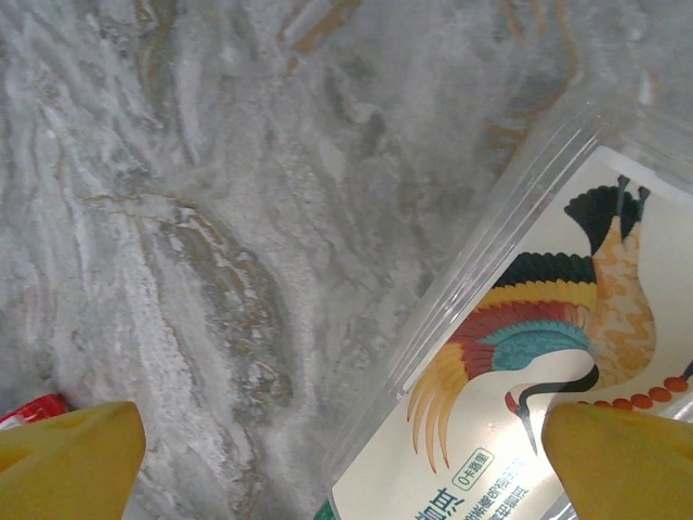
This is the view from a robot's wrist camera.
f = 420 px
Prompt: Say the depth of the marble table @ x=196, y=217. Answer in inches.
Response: around 7.3 inches

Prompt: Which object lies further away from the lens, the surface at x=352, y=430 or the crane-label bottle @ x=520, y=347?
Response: the surface at x=352, y=430

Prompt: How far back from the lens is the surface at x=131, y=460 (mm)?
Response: around 91 millimeters

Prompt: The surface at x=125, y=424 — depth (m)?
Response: around 0.089 meters

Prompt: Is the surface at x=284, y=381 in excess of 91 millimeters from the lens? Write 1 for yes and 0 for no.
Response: 1

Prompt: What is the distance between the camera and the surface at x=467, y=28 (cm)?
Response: around 12.1 centimeters

